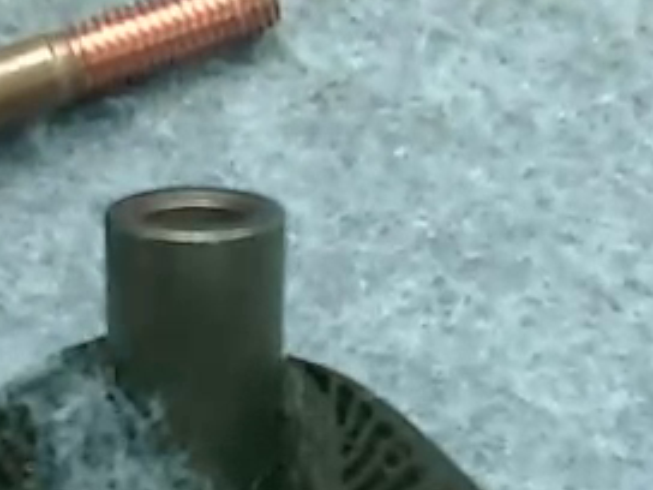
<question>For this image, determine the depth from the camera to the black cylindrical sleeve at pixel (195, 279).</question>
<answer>97 mm</answer>
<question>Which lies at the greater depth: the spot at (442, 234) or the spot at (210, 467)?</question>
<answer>the spot at (442, 234)</answer>
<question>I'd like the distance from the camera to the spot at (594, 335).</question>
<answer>150 mm</answer>
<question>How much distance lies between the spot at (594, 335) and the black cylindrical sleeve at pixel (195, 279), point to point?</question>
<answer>72 mm</answer>
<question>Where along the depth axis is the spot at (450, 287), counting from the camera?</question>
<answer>148 mm</answer>
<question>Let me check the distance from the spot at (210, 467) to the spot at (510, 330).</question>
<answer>59 mm</answer>
